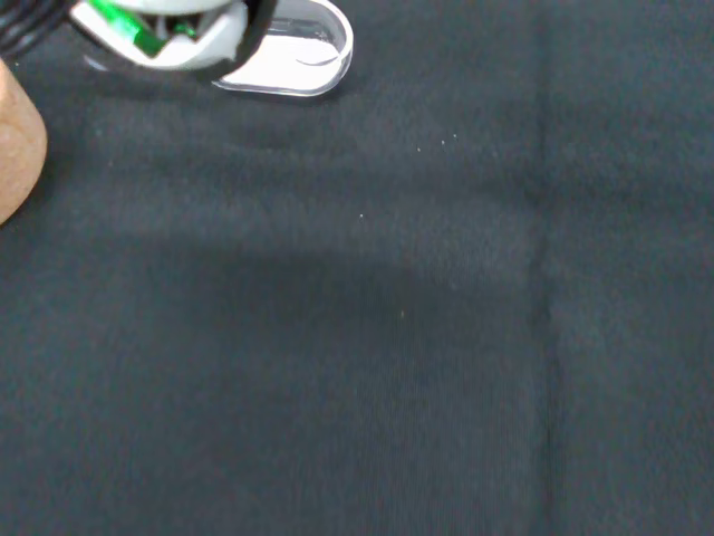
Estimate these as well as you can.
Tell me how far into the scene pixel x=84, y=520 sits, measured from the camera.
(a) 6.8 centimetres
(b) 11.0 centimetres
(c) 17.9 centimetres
(c) 17.9 centimetres
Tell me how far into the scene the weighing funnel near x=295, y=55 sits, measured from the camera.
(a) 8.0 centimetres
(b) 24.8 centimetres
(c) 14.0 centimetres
(b) 24.8 centimetres
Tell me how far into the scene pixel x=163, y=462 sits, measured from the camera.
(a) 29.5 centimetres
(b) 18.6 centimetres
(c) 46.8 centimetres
(b) 18.6 centimetres
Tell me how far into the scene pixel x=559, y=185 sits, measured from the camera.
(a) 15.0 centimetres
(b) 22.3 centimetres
(b) 22.3 centimetres
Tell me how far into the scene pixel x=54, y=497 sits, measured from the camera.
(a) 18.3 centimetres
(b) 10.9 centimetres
(a) 18.3 centimetres
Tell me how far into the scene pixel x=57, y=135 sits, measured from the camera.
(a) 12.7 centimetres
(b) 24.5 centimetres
(b) 24.5 centimetres
